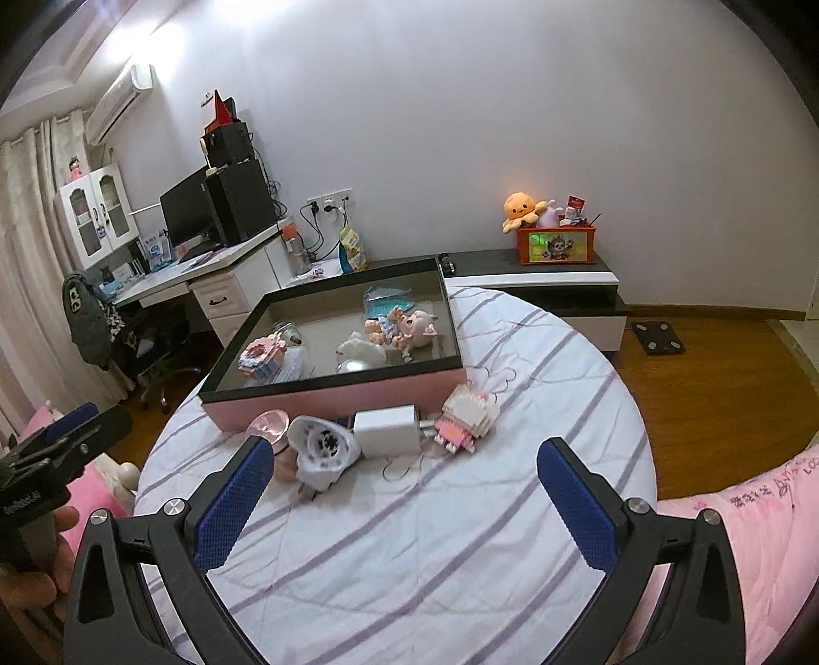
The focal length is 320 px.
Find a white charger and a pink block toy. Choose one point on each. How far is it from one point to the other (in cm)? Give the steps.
White charger: pixel (387, 430), depth ≈ 24.1 cm
Pink block toy: pixel (464, 417), depth ≈ 24.3 cm
Difference across the image ≈ 6.1 cm
Depth difference = 24.3 − 24.1 = 0.2 cm
Straight-line distance = √(difference across the image² + depth difference²) = √(6.1² + 0.2²) = 6.1 cm
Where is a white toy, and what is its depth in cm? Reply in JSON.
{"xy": [361, 351], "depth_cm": 30.8}
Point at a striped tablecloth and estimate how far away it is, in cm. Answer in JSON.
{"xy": [461, 537], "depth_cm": 18.5}
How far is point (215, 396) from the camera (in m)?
0.288
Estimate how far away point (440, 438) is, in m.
0.246
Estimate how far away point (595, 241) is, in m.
1.240
